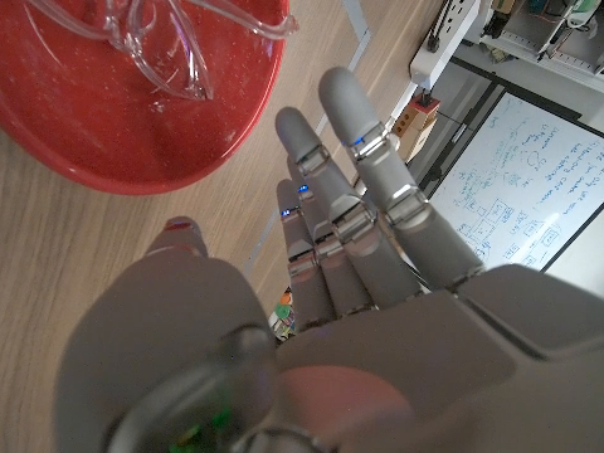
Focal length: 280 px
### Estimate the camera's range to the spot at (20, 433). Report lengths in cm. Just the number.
27.2

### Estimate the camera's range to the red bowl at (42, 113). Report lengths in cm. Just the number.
13.7

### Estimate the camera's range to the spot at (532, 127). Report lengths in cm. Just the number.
174.6

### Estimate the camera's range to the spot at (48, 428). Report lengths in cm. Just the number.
30.0

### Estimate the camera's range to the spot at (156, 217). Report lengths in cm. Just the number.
26.3

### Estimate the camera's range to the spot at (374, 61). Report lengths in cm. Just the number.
44.1

